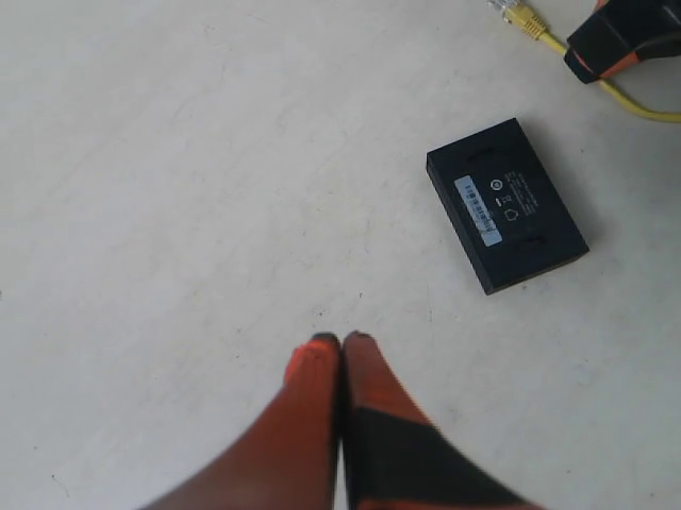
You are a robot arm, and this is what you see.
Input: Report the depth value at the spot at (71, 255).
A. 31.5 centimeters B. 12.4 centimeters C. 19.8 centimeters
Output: A
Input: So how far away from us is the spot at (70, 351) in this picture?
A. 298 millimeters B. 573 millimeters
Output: A
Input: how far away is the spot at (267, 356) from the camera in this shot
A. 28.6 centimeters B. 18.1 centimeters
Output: A
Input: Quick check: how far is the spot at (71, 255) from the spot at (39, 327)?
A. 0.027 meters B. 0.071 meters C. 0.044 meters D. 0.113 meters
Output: C
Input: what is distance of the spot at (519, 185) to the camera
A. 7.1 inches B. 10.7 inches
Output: B
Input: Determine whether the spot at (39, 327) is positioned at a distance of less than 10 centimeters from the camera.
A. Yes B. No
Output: B
